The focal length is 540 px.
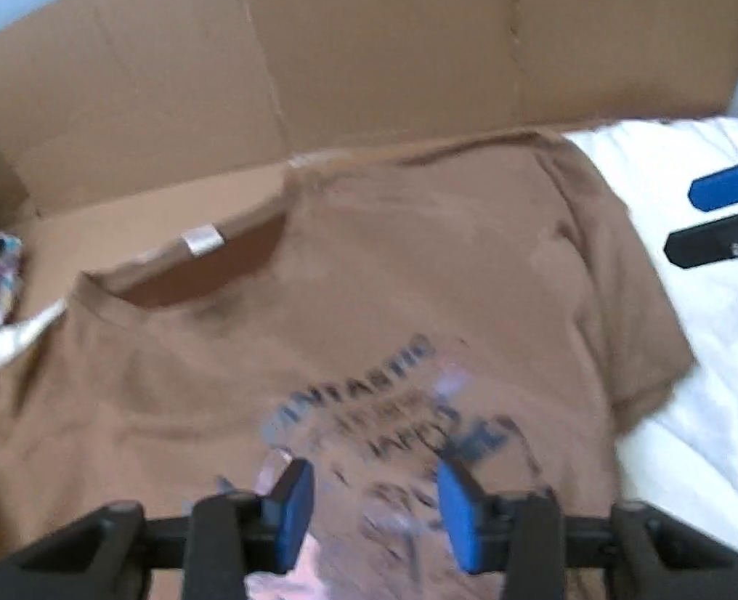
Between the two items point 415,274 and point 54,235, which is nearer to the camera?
point 415,274

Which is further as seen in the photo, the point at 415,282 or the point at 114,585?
the point at 415,282

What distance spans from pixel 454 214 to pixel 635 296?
0.147m

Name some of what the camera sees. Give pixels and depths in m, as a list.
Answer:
- brown T-shirt [307, 341]: 0.358 m

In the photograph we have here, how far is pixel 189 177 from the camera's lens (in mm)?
511

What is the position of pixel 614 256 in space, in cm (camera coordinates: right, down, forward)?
(17.0, -3.3, 34.9)

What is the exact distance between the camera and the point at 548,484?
0.858 feet

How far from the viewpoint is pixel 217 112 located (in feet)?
1.476

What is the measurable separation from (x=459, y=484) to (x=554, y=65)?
1.208 ft

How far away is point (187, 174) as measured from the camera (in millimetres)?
509

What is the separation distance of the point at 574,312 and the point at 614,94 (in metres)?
0.209

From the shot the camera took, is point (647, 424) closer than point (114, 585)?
No

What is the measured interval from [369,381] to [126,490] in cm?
17.7

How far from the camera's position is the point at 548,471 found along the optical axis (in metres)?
0.266

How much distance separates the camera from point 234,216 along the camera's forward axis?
47.7 cm

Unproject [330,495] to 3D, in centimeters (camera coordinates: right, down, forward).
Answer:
(-2.3, 11.2, 29.4)

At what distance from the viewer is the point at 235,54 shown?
40.2 centimetres

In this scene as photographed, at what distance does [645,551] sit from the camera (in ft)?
0.233
